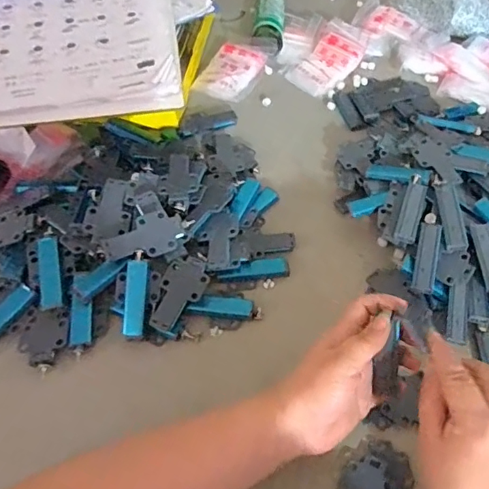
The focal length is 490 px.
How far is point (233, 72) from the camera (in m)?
0.717
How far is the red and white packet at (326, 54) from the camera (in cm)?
75.6
